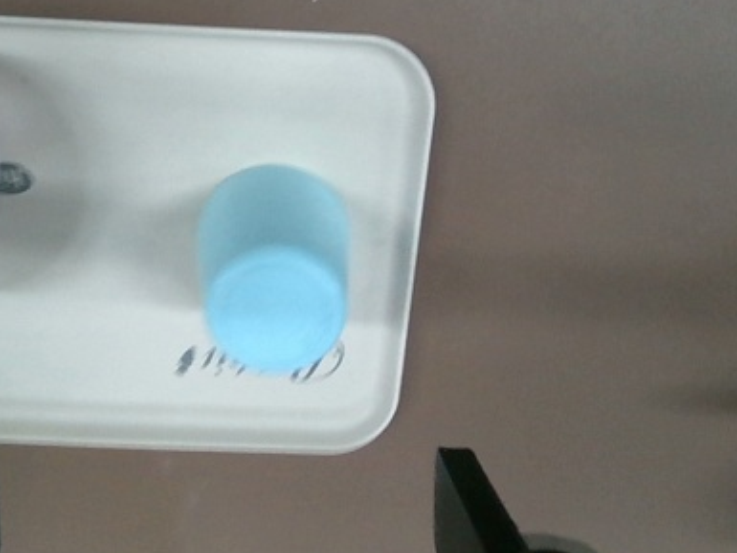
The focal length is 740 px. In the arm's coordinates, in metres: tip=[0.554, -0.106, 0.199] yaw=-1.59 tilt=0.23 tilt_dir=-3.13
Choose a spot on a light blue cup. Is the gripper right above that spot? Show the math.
Light blue cup: pixel (274, 224)
Where the gripper would land: (237, 222)
Error right in the image ≈ 0.015 m
Error up in the image ≈ 0.000 m
Image right, in the arm's axes = (cos(yaw), sin(yaw)) = (cos(-1.59), sin(-1.59)) = (-0.019, -1.000)
Image up, in the arm's axes = (-sin(yaw), cos(yaw)) = (1.000, -0.019)
Move = error right × image right + error up × image up = 0.015 × (-0.019, -1.000) + 0.000 × (1.000, -0.019) = (0.000, -0.015) m
New position = tip + move = (0.554, -0.106) + (0.000, -0.015) = (0.554, -0.121) m
Length of the move = √(0.000² + (-0.015)²) = 0.015 m
Lined up (within 0.02 m)? 0.015 < 0.02, so yes
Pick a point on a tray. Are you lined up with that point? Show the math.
Tray: pixel (66, 337)
Where the gripper would land: (237, 222)
Error right in the image ≈ -0.092 m
Error up in the image ≈ -0.082 m
Image right, in the arm's axes = (cos(yaw), sin(yaw)) = (cos(-1.59), sin(-1.59)) = (-0.019, -1.000)
Image up, in the arm's axes = (-sin(yaw), cos(yaw)) = (1.000, -0.019)
Move = error right × image right + error up × image up = -0.092 × (-0.019, -1.000) + (-0.082) × (1.000, -0.019) = (-0.080, 0.094) m
New position = tip + move = (0.554, -0.106) + (-0.080, 0.094) = (0.474, -0.012) m
Length of the move = √((-0.080)² + 0.094²) = 0.123 m
Lined up (within 0.02 m)? 0.123 ≥ 0.02, so no
